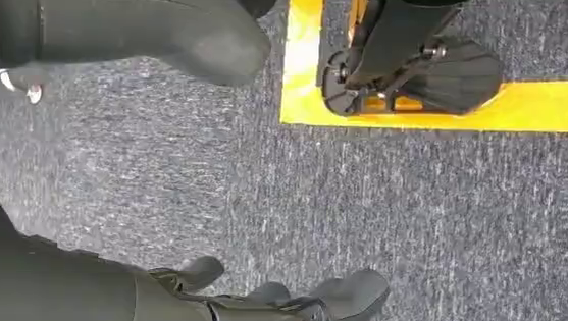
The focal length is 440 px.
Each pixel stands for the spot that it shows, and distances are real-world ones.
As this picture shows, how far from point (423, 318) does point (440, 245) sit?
0.108 metres

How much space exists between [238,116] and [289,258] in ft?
0.890

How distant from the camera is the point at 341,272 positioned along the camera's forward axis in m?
0.690

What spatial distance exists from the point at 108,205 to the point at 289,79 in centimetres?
51.9

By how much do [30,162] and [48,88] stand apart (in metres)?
0.204

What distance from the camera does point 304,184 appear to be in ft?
2.397

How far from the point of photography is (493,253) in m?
0.585

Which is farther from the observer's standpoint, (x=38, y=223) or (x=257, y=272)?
(x=38, y=223)

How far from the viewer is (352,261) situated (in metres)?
0.682

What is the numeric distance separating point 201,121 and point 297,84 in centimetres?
21.6

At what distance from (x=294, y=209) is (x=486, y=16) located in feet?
1.302

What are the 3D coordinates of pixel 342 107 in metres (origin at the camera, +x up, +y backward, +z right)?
(0.081, -0.686, 0.088)

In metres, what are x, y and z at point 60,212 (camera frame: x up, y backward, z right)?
(-0.129, -1.067, -0.554)

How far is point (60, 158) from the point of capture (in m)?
1.076

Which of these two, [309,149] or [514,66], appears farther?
[309,149]

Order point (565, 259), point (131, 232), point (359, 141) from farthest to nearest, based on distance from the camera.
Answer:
point (131, 232) > point (359, 141) > point (565, 259)

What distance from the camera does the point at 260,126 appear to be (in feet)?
2.565

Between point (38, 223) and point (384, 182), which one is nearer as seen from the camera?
point (384, 182)

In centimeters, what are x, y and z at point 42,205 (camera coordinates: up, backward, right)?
(-11.5, -110.6, -62.2)

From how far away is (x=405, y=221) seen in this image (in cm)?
64.4

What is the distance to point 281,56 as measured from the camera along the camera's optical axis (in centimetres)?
76.7

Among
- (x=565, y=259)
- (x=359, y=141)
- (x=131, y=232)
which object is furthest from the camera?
(x=131, y=232)

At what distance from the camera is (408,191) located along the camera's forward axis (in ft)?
2.115
